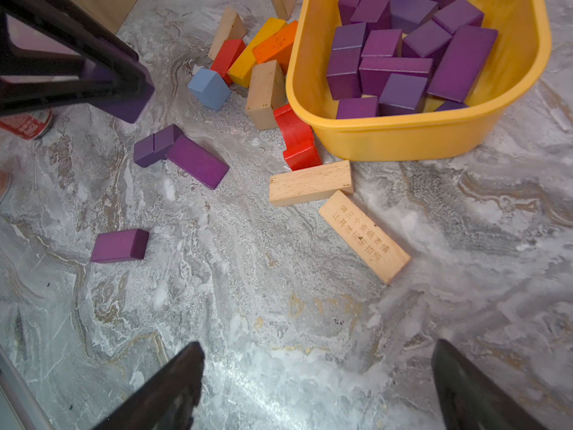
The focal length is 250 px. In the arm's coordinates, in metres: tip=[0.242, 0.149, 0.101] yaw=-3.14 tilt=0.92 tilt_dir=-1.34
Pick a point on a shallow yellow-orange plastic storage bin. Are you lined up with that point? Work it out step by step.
Shallow yellow-orange plastic storage bin: pixel (426, 135)
Spot straight below the gripper: (350, 345)
Gap right in the picture ≈ 0.064 m
Gap up in the picture ≈ 0.119 m
Picture right, in the arm's axes = (cos(yaw), sin(yaw)) = (cos(-3.14), sin(-3.14)) = (-1.000, -0.002)
Picture up, in the arm's axes = (-sin(yaw), cos(yaw)) = (0.002, -1.000)
Move = gap right × picture right + gap up × picture up = 0.064 × (-1.000, -0.002) + 0.119 × (0.002, -1.000) = (-0.064, -0.119) m
Goal = tip + move = (0.242, 0.149) + (-0.064, -0.119) = (0.178, 0.030) m
Distance to move = √((-0.064)² + (-0.119)²) = 0.135 m
Lined up (within 0.02 m)? 0.135 ≥ 0.02, so no
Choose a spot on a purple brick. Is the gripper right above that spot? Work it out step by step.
Purple brick: pixel (460, 67)
Spot straight below the gripper: (350, 345)
Gap right in the picture ≈ 0.099 m
Gap up in the picture ≈ 0.181 m
Picture right, in the arm's axes = (cos(yaw), sin(yaw)) = (cos(-3.14), sin(-3.14)) = (-1.000, -0.002)
Picture up, in the arm's axes = (-sin(yaw), cos(yaw)) = (0.002, -1.000)
Move = gap right × picture right + gap up × picture up = 0.099 × (-1.000, -0.002) + 0.181 × (0.002, -1.000) = (-0.099, -0.181) m
Goal = tip + move = (0.242, 0.149) + (-0.099, -0.181) = (0.143, -0.032) m
Distance to move = √((-0.099)² + (-0.181)²) = 0.206 m
Lined up (within 0.02 m)? 0.206 ≥ 0.02, so no
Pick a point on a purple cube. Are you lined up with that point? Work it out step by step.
Purple cube: pixel (353, 108)
Spot straight below the gripper: (350, 345)
Gap right in the picture ≈ 0.017 m
Gap up in the picture ≈ 0.164 m
Picture right, in the arm's axes = (cos(yaw), sin(yaw)) = (cos(-3.14), sin(-3.14)) = (-1.000, -0.002)
Picture up, in the arm's axes = (-sin(yaw), cos(yaw)) = (0.002, -1.000)
Move = gap right × picture right + gap up × picture up = 0.017 × (-1.000, -0.002) + 0.164 × (0.002, -1.000) = (-0.017, -0.164) m
Goal = tip + move = (0.242, 0.149) + (-0.017, -0.164) = (0.225, -0.015) m
Distance to move = √((-0.017)² + (-0.164)²) = 0.165 m
Lined up (within 0.02 m)? 0.165 ≥ 0.02, so no
